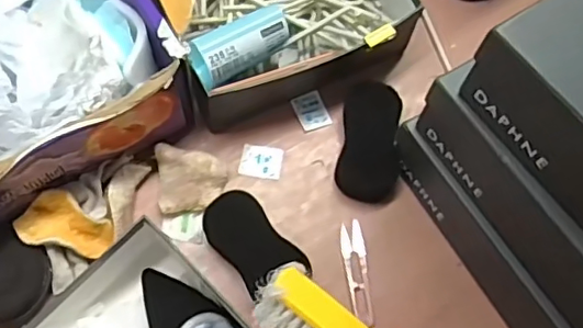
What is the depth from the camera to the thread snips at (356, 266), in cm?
62.4
